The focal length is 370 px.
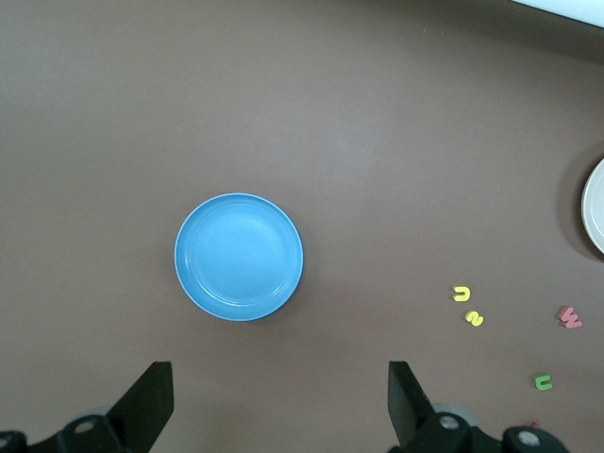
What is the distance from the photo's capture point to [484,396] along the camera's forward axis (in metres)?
0.59

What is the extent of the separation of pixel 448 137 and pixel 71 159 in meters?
0.59

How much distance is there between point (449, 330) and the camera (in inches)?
23.11

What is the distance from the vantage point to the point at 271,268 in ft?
1.90

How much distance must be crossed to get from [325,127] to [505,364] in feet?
1.57

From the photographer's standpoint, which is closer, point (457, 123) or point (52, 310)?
point (457, 123)

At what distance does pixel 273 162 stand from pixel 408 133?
0.700 ft

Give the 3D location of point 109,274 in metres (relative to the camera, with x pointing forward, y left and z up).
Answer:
(0.591, 0.317, -0.071)

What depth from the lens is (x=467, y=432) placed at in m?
0.10

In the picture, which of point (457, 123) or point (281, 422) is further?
point (281, 422)

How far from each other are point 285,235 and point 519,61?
444 millimetres

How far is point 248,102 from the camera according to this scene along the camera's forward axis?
0.56 meters

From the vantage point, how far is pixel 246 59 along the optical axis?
1.832 ft

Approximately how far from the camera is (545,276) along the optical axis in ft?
1.89

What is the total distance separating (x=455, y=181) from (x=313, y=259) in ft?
0.83

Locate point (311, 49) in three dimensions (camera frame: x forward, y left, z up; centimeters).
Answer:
(55.5, -1.1, 27.7)

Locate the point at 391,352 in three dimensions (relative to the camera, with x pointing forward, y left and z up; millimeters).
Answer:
(592, -140, -198)

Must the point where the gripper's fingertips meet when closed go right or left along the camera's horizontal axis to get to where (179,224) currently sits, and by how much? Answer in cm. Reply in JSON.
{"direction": "left", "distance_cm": 18.9}

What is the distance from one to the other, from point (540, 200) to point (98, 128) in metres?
0.70

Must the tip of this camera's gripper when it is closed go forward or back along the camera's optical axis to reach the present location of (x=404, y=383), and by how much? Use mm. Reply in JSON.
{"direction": "back", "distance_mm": 36}

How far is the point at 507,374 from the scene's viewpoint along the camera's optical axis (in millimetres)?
591

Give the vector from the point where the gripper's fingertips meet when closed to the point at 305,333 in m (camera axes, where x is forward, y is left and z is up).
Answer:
(0.428, -0.011, -0.104)

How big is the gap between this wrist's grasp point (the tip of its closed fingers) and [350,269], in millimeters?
426

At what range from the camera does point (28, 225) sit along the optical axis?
0.59 metres
